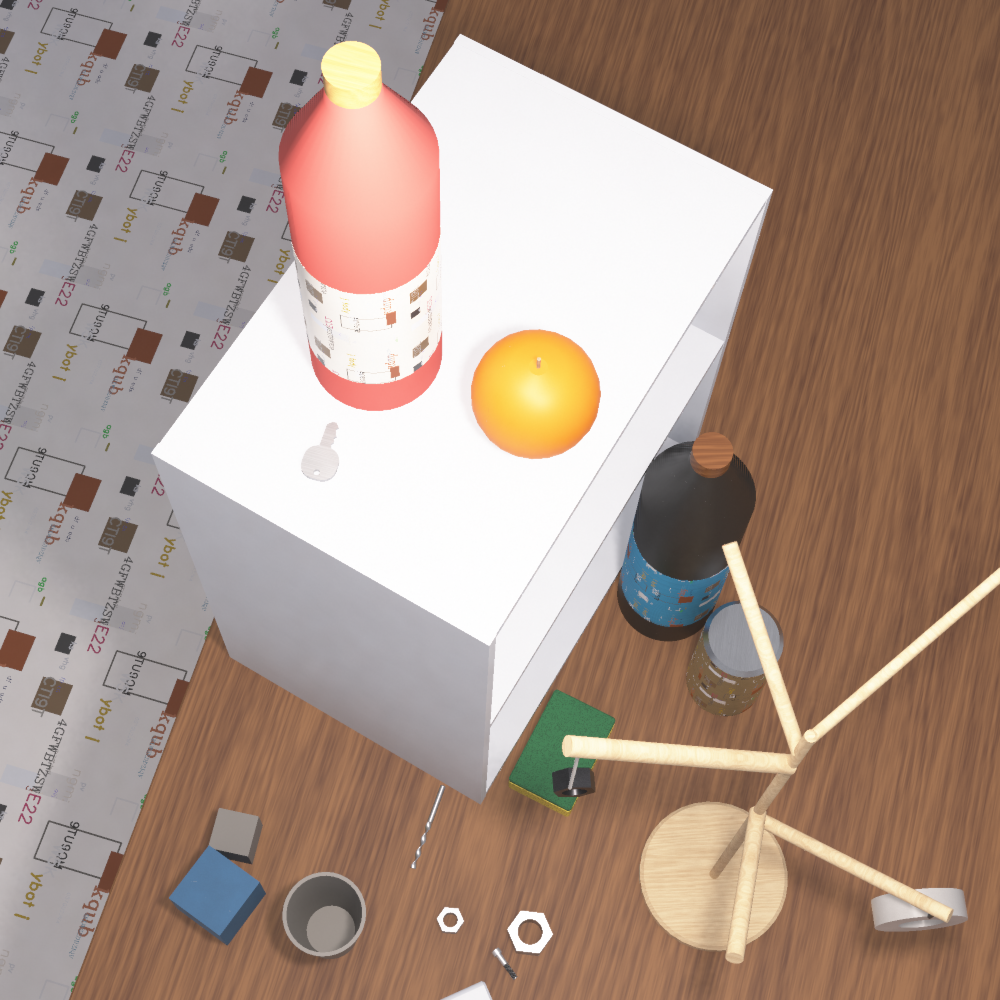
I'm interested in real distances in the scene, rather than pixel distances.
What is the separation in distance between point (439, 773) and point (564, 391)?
1.644 ft

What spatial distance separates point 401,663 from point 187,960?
0.374 metres

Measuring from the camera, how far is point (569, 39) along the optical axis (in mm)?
1807

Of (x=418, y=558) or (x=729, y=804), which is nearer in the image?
(x=418, y=558)

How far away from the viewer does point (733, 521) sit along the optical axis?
133.8 centimetres

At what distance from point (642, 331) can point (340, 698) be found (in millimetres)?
441

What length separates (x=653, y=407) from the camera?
1402 mm

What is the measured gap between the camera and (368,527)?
1128 mm

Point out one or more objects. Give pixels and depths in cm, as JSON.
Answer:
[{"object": "cube", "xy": [236, 835], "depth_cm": 144.8}, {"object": "nut", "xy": [579, 782], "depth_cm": 116.1}]

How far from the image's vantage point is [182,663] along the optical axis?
7.583 feet

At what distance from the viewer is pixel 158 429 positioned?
8.010 ft

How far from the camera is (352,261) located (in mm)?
983

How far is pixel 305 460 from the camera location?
3.746ft

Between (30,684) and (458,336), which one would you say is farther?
(30,684)

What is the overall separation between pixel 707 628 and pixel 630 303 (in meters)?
0.347

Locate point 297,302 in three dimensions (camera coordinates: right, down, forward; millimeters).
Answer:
(-137, -133, 1191)

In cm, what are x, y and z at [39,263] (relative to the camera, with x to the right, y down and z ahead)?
(-66.4, -34.1, 253.9)

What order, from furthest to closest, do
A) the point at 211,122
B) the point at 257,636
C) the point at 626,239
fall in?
the point at 211,122 > the point at 257,636 > the point at 626,239
